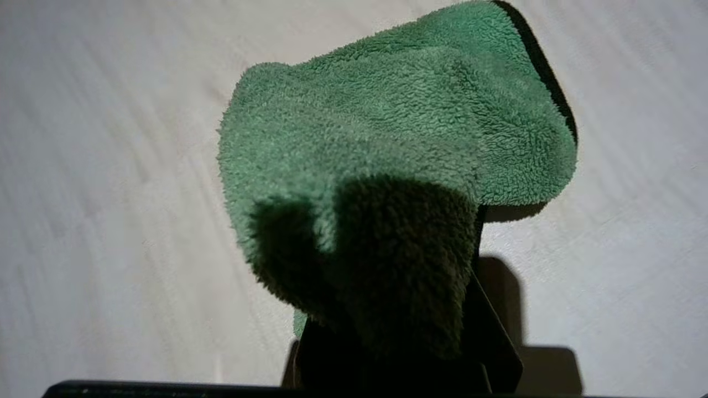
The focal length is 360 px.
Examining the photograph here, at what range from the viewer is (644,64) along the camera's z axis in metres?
0.169

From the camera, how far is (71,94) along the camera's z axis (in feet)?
0.696

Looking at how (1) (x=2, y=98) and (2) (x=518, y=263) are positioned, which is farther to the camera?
(1) (x=2, y=98)

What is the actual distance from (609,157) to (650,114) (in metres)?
0.028

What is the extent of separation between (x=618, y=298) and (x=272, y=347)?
0.499 feet

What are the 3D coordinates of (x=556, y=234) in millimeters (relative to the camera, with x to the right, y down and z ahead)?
(89, 13, 159)

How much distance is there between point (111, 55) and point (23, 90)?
0.197 ft

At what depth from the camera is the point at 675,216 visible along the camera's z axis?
0.154m

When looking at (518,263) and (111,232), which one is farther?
(111,232)

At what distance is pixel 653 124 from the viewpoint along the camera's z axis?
0.534 ft

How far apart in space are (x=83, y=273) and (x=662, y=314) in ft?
0.893

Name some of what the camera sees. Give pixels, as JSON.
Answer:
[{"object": "cloth", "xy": [398, 127]}]

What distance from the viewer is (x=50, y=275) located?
7.41 inches

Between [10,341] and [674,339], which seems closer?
[674,339]

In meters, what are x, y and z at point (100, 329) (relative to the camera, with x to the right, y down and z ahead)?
(-0.128, 0.063, 0.178)

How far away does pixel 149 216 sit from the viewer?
188 millimetres

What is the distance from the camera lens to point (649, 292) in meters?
0.149

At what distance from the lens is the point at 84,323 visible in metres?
0.180
